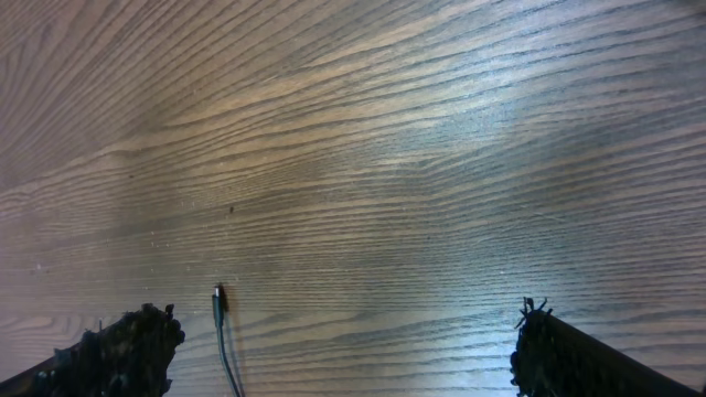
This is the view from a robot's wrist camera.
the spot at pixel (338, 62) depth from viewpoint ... 8.3 in.
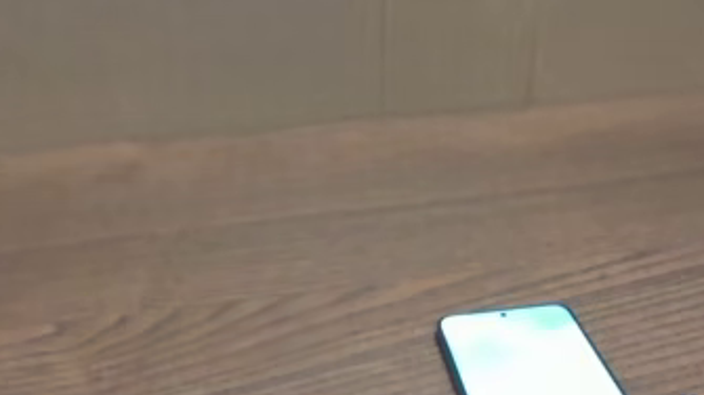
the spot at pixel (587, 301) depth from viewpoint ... 15.6 in.
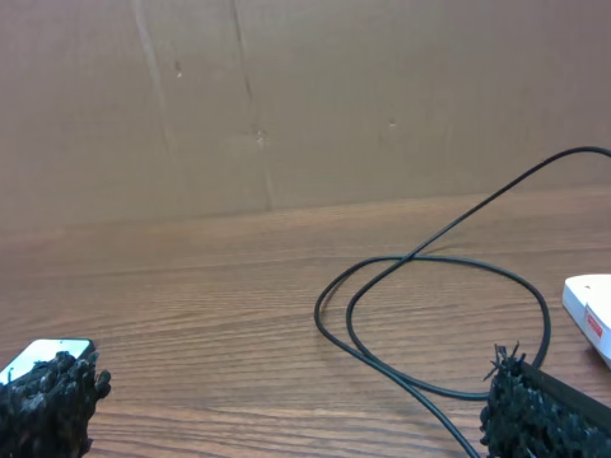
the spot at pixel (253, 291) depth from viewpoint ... 18.1 in.
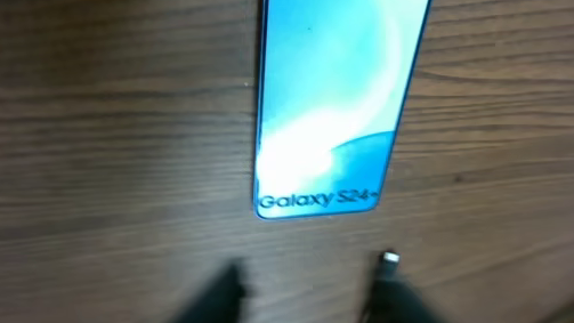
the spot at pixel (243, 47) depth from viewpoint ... 6.5 in.
